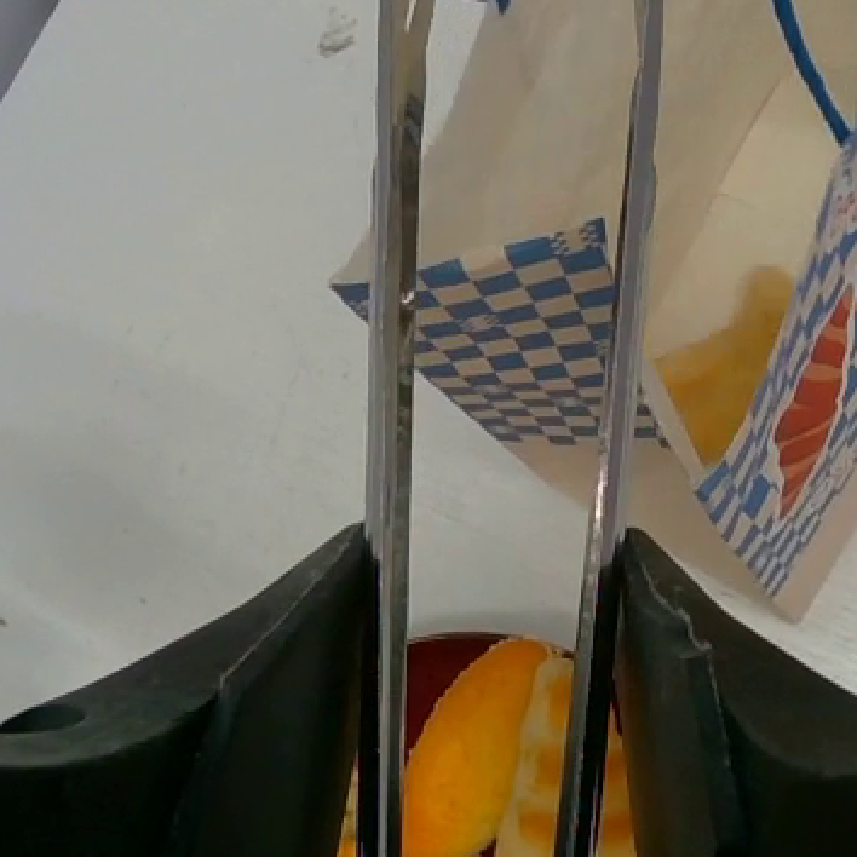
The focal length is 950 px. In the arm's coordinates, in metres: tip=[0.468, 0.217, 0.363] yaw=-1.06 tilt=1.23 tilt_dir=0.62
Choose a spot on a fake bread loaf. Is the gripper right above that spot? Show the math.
Fake bread loaf: pixel (526, 836)
Going straight down, the gripper lands at: (732, 695)
Offset right in the picture ~ -0.083 m
Offset up in the picture ~ -0.061 m
Picture right, in the arm's axes = (cos(yaw), sin(yaw)) = (cos(-1.06), sin(-1.06)) = (0.489, -0.872)
Picture up, in the arm's axes = (-sin(yaw), cos(yaw)) = (0.872, 0.489)
Move = offset right * picture right + offset up * picture up = -0.083 * (0.489, -0.872) + (-0.061) * (0.872, 0.489) = (-0.094, 0.043) m
Target = tip + move = (0.468, 0.217) + (-0.094, 0.043) = (0.374, 0.260) m
Length of the move = sqrt((-0.094)**2 + 0.043**2) = 0.103 m
Lined up (within 0.02 m)? 0.103 >= 0.02, so no
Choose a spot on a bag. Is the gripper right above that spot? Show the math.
Bag: pixel (829, 245)
Going straight down, the gripper lands at: (732, 695)
Offset right in the picture ~ 0.058 m
Offset up in the picture ~ 0.107 m
Picture right, in the arm's axes = (cos(yaw), sin(yaw)) = (cos(-1.06), sin(-1.06)) = (0.489, -0.872)
Picture up, in the arm's axes = (-sin(yaw), cos(yaw)) = (0.872, 0.489)
Move = offset right * picture right + offset up * picture up = 0.058 * (0.489, -0.872) + 0.107 * (0.872, 0.489) = (0.122, 0.002) m
Target = tip + move = (0.468, 0.217) + (0.122, 0.002) = (0.590, 0.219) m
Length of the move = sqrt(0.122**2 + 0.002**2) = 0.122 m
Lined up (within 0.02 m)? 0.122 >= 0.02, so no
